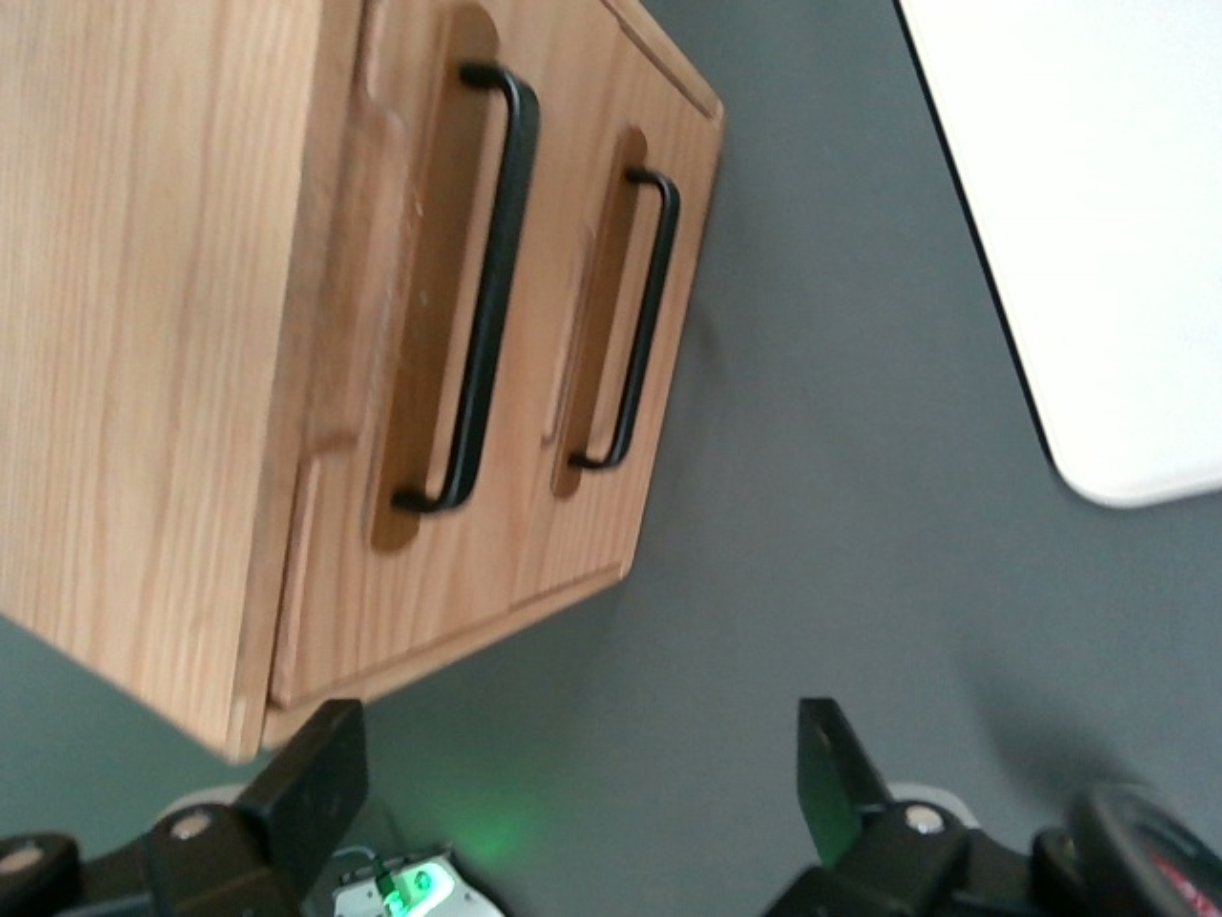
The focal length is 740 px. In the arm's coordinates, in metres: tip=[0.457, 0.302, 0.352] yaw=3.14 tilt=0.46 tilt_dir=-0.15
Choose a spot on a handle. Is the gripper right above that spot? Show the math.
Handle: at (478, 75)
Where the gripper would land: (857, 503)
Error right in the image ~ -0.084 m
Error up in the image ~ 0.184 m
Image right, in the arm's axes = (cos(yaw), sin(yaw)) = (cos(3.14), sin(3.14)) = (-1.000, 0.002)
Image up, in the arm's axes = (-sin(yaw), cos(yaw)) = (-0.002, -1.000)
Move = error right * image right + error up * image up = -0.084 * (-1.000, 0.002) + 0.184 * (-0.002, -1.000) = (0.084, -0.184) m
Target = tip + move = (0.457, 0.302) + (0.084, -0.184) = (0.541, 0.118) m
Length of the move = sqrt(0.084**2 + (-0.184)**2) = 0.202 m
Lined up (within 0.02 m)? 0.202 >= 0.02, so no
